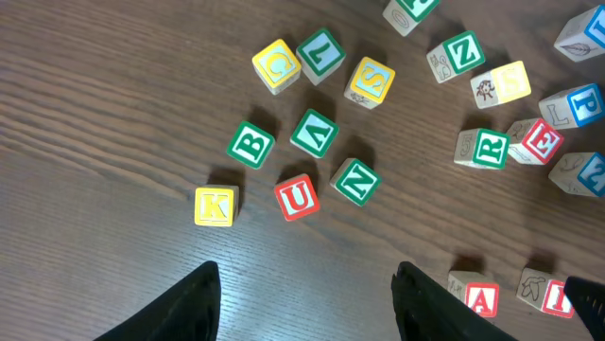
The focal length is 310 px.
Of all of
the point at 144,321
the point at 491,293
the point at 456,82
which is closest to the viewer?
the point at 144,321

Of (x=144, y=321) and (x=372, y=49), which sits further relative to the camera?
(x=372, y=49)

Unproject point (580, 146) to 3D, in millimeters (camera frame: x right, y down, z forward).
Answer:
(268, -24, 295)

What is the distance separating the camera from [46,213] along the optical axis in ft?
0.872

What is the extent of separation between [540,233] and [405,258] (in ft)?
0.449

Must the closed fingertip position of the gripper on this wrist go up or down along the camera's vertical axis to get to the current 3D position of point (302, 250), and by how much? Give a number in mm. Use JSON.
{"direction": "down", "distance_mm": 39}

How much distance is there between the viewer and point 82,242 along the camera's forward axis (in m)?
0.269

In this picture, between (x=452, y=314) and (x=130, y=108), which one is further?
(x=130, y=108)

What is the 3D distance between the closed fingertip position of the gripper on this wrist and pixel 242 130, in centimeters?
17.1

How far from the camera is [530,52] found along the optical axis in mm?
289

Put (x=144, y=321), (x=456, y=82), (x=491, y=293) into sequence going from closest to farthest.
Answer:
(x=144, y=321) < (x=491, y=293) < (x=456, y=82)

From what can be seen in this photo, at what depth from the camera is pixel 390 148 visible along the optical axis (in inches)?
11.17

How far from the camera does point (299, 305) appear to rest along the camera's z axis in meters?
0.283

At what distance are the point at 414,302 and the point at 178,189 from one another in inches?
9.54

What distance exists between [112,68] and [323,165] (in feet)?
0.671

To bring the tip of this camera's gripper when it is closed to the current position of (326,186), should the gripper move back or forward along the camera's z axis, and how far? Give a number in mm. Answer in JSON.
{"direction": "forward", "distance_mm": 186}

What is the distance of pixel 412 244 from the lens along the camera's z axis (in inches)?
11.35

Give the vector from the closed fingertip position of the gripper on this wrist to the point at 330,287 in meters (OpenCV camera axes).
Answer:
(0.025, 0.074, 0.189)

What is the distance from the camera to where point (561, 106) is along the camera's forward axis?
269 mm

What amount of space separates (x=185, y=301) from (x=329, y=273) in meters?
0.228

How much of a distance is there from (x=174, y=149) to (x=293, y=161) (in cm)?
10.6

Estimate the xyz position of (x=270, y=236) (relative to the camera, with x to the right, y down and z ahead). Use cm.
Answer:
(-3.1, 5.9, 27.9)

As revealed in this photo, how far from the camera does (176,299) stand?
6.9 cm

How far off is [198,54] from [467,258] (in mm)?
313

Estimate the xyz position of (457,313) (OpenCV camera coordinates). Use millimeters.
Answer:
(33, 31, 66)

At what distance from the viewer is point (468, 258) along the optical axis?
11.51 inches

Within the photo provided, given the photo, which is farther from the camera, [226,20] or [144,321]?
[226,20]
